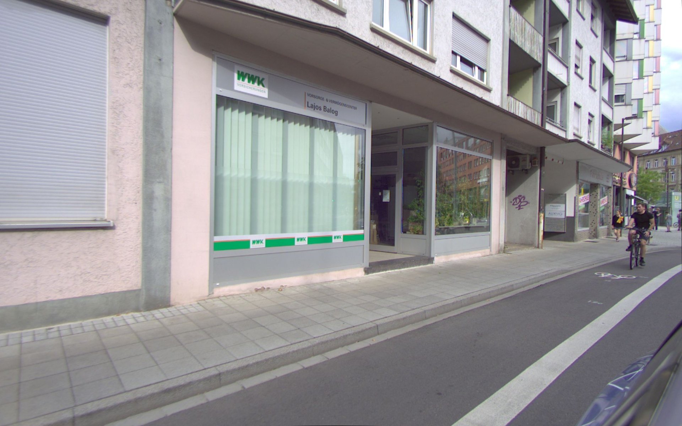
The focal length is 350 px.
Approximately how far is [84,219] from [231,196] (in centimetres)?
187

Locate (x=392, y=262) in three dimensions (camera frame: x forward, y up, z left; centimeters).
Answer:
(755, -110, -120)

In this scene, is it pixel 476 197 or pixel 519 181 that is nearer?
pixel 476 197

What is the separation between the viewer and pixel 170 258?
4.59 m

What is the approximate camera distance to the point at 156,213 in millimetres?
4454

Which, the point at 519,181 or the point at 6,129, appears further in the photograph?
the point at 519,181

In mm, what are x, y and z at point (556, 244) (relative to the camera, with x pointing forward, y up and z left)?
(14402, -1411, -8967)

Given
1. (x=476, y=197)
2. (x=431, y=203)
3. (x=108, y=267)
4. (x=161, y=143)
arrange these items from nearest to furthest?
(x=108, y=267), (x=161, y=143), (x=431, y=203), (x=476, y=197)

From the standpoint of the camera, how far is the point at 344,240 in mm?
6665

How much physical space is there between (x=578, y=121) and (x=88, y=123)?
19.3 m

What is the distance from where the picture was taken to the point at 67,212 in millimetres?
4021

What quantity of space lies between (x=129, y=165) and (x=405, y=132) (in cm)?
671

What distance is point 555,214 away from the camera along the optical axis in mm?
17076

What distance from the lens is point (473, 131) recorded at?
9.97 m

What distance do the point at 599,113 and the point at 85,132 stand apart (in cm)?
2284

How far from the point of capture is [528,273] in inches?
306

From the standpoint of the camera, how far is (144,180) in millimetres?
4428

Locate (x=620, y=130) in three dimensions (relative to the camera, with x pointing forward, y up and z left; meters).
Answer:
(25.55, 5.47, -20.55)

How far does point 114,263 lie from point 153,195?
0.90m

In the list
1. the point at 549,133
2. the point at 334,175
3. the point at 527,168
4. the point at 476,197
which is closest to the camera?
the point at 334,175

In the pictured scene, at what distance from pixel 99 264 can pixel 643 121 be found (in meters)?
33.1

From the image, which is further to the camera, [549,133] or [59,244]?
[549,133]

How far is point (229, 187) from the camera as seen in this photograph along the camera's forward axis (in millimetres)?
5287
